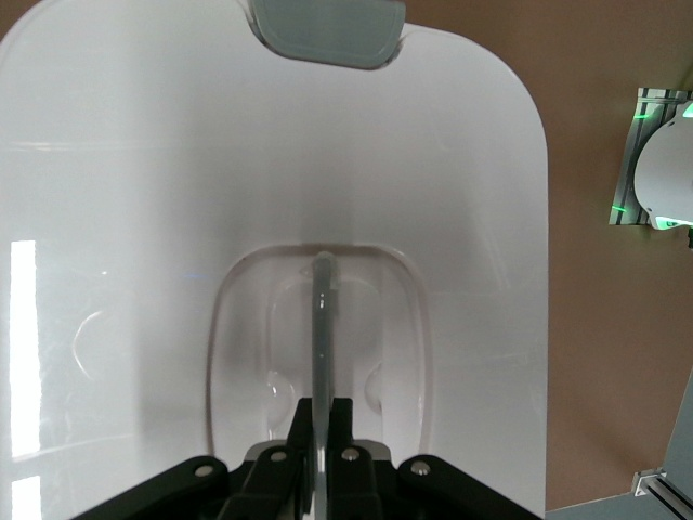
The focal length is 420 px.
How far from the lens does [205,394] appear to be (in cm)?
18.0

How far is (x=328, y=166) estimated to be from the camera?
0.19 meters

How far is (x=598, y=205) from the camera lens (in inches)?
23.46

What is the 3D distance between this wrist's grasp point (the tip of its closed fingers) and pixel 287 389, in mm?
29

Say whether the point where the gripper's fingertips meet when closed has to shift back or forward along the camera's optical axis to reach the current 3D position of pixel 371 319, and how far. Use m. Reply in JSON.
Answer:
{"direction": "forward", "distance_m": 0.035}

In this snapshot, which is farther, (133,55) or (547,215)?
(547,215)

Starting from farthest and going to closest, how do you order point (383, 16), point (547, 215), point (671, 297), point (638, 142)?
point (671, 297), point (638, 142), point (547, 215), point (383, 16)

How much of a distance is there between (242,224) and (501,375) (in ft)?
0.48

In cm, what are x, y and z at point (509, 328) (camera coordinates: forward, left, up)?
(21.2, -8.1, -3.3)

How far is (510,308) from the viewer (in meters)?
0.21

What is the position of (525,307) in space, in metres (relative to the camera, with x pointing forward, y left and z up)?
(0.214, -0.090, -0.022)

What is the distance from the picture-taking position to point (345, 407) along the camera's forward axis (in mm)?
152

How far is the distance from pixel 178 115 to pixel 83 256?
0.07m

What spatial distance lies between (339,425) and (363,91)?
14.1 cm

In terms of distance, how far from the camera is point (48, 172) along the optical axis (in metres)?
0.16

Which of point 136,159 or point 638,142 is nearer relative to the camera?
point 136,159

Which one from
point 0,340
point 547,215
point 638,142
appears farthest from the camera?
point 638,142

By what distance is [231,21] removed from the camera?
0.570 feet

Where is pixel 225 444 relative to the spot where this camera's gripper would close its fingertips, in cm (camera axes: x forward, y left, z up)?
(1.6, 4.3, -1.6)

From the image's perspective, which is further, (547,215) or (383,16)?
(547,215)

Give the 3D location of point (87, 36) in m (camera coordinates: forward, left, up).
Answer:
(0.159, 0.100, 0.087)

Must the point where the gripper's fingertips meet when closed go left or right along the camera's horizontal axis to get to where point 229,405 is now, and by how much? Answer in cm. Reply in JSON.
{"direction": "left", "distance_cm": 4.3}

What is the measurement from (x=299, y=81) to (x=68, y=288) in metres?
0.13

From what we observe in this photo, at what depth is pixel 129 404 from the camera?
17.0 centimetres

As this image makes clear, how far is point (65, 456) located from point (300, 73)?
18.2cm

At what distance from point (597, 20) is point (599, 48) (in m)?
0.03

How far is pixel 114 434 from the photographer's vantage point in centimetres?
16.6
